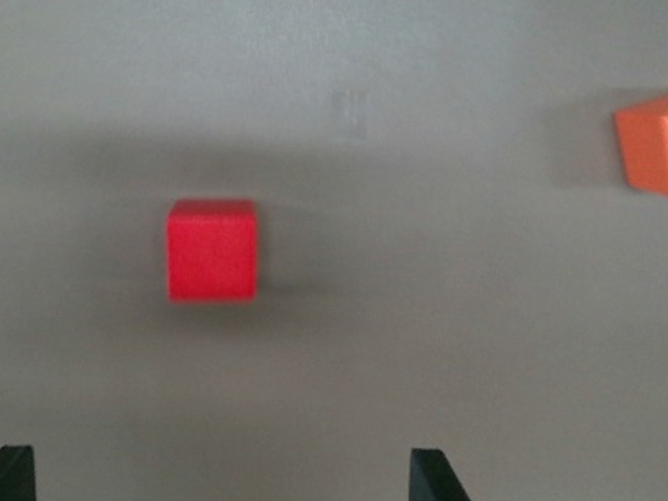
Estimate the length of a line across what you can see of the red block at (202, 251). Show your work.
Real size ≈ 4.9 cm
Edge pixels: (168, 251), (256, 251)
Size in pixels = 256 − 168 = 88 px
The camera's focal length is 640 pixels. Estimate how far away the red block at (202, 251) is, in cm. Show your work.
Distance from the camera = focal length × real size ÷ size in pixels = 640 × 4.9 ÷ 88 = 35.6 cm
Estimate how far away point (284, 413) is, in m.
0.430
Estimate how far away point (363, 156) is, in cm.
39.1
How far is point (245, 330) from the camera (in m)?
0.416
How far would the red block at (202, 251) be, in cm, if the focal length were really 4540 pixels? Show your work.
Distance from the camera = focal length × real size ÷ size in pixels = 4540 × 4.9 ÷ 88 = 252.8 cm
